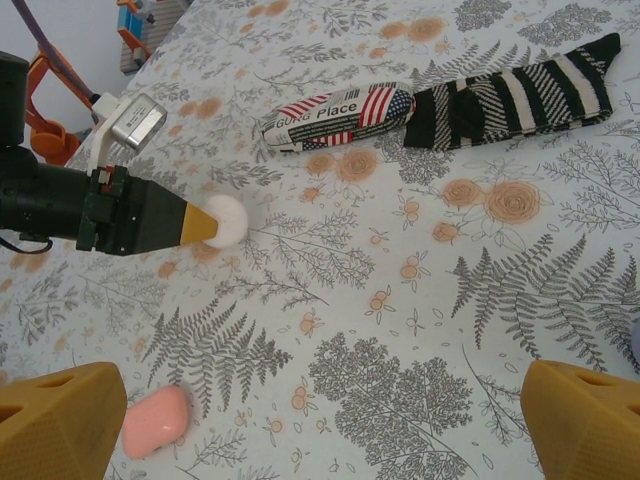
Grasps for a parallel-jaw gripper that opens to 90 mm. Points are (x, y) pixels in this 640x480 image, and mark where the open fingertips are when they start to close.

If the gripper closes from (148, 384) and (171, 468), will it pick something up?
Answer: Yes

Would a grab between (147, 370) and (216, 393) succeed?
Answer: No

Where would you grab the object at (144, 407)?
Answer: [[156, 385], [167, 461]]

